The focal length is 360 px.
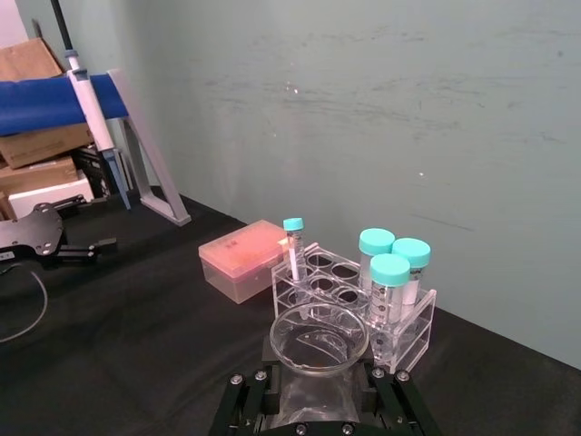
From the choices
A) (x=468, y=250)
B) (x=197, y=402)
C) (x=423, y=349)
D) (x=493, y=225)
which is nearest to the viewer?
(x=197, y=402)

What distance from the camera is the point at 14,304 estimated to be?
494mm

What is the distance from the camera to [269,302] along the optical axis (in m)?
0.455

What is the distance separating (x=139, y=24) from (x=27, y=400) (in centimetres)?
121.0

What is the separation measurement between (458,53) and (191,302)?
0.553 meters

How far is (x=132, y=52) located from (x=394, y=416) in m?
1.484

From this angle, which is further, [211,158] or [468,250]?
[211,158]

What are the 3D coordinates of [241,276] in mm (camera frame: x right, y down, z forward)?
(-59, 72, 443)

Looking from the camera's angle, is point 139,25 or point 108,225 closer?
point 108,225

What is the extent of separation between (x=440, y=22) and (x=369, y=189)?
0.336 meters

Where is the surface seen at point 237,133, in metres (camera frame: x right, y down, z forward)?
(-0.151, -0.248, 1.038)

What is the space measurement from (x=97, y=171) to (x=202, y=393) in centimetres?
160.4

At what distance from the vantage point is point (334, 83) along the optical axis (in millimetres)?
745

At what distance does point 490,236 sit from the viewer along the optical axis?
2.074ft

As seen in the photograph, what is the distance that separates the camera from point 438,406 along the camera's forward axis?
32.3cm

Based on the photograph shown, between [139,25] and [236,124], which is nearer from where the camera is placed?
[236,124]

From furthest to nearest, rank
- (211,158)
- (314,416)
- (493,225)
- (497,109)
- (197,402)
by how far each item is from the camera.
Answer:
(211,158) → (493,225) → (497,109) → (197,402) → (314,416)

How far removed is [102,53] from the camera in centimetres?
148.3

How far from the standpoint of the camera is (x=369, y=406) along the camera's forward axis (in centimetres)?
13.3

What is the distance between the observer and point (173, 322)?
1.436ft

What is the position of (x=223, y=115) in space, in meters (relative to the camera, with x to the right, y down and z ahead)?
(-0.194, -0.303, 1.054)

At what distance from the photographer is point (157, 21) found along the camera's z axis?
1112 mm

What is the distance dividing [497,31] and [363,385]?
0.582 metres
